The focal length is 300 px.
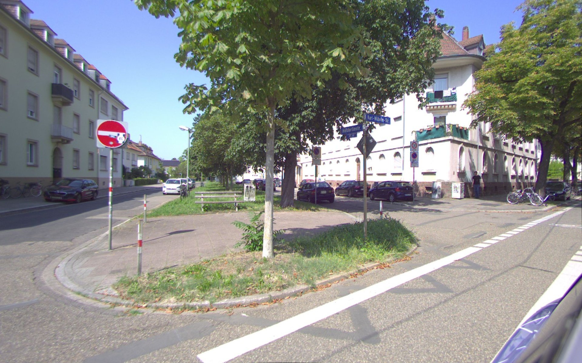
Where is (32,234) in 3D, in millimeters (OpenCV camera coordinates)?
(-6803, 1462, 8030)

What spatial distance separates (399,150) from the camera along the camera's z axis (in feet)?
86.1

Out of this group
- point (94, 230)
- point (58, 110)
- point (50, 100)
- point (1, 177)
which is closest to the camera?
point (94, 230)

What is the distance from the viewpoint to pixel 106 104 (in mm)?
36701

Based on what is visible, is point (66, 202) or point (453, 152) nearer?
point (66, 202)

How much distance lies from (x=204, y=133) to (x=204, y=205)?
9785 mm

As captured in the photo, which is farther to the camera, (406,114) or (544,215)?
(406,114)

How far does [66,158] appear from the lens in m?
26.6

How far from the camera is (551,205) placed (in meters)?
16.5

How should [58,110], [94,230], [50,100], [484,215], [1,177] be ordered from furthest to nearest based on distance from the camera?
[58,110]
[50,100]
[1,177]
[484,215]
[94,230]

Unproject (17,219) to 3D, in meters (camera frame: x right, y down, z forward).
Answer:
(-9.88, 1.46, 11.02)

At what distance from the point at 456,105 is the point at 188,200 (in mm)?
21032

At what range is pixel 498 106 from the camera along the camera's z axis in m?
16.7

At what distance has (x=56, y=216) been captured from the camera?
11389 millimetres

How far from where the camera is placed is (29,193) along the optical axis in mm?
21268

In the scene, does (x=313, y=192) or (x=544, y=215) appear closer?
(x=544, y=215)

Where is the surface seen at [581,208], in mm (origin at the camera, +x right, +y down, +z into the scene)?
(15595, 1569, 15939)

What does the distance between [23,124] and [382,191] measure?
993 inches

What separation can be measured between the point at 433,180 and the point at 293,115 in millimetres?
13799

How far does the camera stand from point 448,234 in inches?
333

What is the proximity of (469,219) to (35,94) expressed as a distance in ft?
93.7

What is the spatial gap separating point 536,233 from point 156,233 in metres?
10.8

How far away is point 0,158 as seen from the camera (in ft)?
61.7
